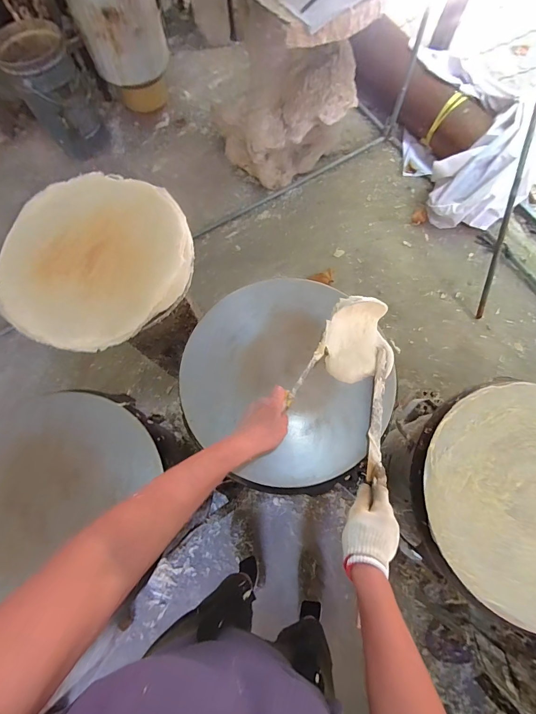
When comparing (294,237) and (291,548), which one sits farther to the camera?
(294,237)

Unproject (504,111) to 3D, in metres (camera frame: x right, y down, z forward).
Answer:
(1.084, -1.122, 1.572)

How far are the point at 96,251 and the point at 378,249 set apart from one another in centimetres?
133.7

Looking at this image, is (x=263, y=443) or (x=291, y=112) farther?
(x=291, y=112)

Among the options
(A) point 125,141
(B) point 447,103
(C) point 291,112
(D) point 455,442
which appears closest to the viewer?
(D) point 455,442

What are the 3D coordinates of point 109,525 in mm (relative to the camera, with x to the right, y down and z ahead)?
(-150, 161, 324)

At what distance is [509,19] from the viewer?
63.20 inches

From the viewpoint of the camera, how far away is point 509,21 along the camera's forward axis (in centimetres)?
160.8

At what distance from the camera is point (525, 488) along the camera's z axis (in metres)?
0.545

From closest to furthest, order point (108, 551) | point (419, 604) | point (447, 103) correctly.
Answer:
point (108, 551) → point (419, 604) → point (447, 103)

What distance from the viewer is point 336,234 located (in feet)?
5.619

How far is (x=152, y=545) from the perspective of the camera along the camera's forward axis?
13.94 inches

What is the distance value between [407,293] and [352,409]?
46.34 inches

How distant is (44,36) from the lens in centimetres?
173.2

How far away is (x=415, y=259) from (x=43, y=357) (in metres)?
1.782

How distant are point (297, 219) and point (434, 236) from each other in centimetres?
68.5

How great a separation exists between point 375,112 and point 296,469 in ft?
6.759

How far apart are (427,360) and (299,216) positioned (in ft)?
3.161

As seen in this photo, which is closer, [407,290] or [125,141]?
[407,290]

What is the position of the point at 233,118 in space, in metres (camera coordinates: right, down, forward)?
(-0.156, -1.110, 1.653)

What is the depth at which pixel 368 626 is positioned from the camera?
0.401 metres

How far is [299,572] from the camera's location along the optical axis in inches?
47.07

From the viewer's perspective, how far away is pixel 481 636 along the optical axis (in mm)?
848
